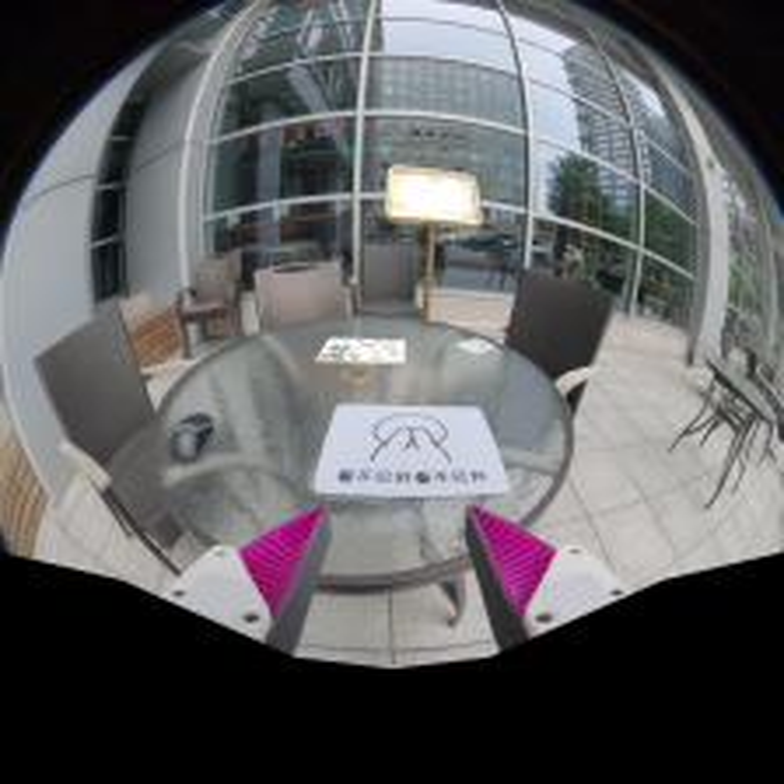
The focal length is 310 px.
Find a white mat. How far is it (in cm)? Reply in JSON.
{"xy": [414, 435], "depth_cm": 48.6}
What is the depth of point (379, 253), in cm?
258.6
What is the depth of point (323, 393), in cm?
59.7
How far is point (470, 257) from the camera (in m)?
2.97
